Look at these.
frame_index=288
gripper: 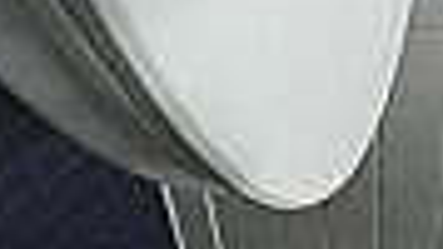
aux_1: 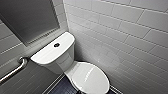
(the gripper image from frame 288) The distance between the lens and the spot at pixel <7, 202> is 62.3cm.
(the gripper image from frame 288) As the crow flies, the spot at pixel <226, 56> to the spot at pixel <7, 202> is 55.0cm.
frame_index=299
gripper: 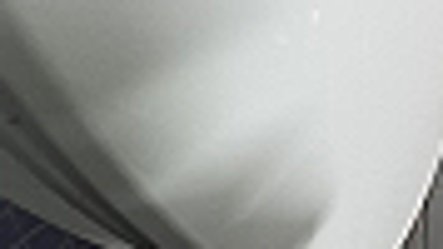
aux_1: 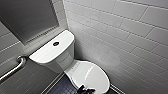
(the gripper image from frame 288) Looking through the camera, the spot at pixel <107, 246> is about 79.7cm away.
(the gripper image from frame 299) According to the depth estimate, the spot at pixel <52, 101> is 8.0cm from the camera.
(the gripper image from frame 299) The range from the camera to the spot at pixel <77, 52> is 8.0cm.
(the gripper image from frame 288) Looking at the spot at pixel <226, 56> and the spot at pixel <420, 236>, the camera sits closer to the spot at pixel <226, 56>.
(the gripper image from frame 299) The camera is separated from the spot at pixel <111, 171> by 9.4cm.
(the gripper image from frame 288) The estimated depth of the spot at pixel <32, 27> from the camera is 15.0cm.
